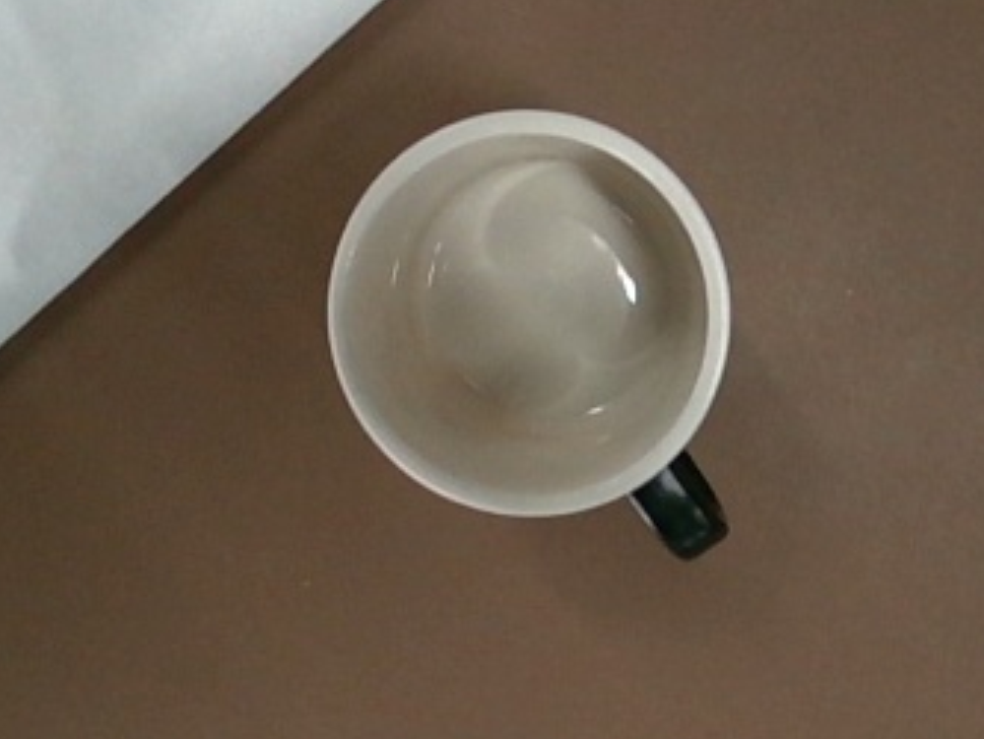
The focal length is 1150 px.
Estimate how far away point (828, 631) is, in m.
0.364
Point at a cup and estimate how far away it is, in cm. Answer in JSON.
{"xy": [527, 300], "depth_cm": 34.9}
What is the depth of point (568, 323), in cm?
35.0
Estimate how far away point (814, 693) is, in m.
0.368
